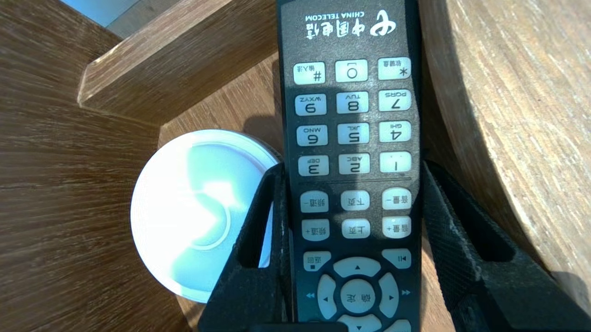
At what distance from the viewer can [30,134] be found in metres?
0.116

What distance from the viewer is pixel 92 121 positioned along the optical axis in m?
0.146

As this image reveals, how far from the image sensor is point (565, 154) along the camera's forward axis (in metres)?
0.076

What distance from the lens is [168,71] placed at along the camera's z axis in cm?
15.0

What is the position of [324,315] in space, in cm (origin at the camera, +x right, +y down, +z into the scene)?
(1.0, 5.3, 10.5)

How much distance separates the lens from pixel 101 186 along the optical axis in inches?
6.09

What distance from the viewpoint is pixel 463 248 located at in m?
0.074

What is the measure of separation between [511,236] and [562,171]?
21 millimetres

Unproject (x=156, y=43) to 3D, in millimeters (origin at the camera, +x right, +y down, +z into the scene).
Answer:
(-64, -56, 132)

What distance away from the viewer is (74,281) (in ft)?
0.440

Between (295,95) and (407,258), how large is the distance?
0.219ft

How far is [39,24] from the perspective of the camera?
0.375 feet

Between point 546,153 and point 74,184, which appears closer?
point 546,153

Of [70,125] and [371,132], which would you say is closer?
[371,132]

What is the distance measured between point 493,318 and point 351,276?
4.6cm

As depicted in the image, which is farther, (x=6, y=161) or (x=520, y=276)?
(x=6, y=161)

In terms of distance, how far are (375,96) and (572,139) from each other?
52 millimetres
